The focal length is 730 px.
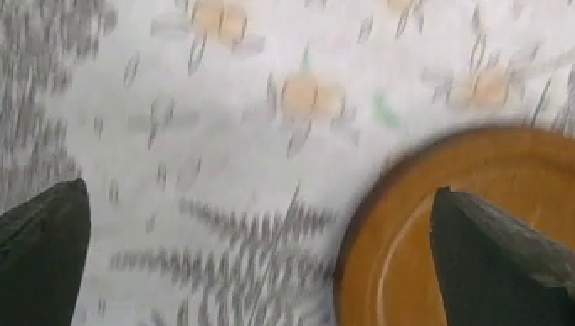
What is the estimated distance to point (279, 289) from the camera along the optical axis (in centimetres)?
23.6

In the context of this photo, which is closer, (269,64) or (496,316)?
(496,316)

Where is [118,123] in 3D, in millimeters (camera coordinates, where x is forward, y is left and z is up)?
(216, 51, 12)

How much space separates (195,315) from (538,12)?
0.474ft

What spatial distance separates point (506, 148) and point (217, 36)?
0.096 metres

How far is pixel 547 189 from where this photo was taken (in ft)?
0.763

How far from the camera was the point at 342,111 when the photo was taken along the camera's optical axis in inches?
8.81

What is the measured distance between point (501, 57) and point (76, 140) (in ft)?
0.438

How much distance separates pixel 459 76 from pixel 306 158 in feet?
0.178

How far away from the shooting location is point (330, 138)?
0.225m

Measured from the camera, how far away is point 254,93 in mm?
219

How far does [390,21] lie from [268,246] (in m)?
0.080

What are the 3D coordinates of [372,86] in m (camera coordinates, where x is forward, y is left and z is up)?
(0.223, -0.026, 0.024)

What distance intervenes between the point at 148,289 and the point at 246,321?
0.033 meters

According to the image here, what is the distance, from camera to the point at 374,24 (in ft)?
0.716

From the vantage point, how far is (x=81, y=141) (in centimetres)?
21.6

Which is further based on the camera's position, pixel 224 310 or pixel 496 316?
pixel 224 310

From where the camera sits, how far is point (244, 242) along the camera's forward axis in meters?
0.231

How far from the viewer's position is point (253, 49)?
21.5 centimetres

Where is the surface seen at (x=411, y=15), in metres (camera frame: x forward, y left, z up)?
(0.219, -0.038, 0.045)
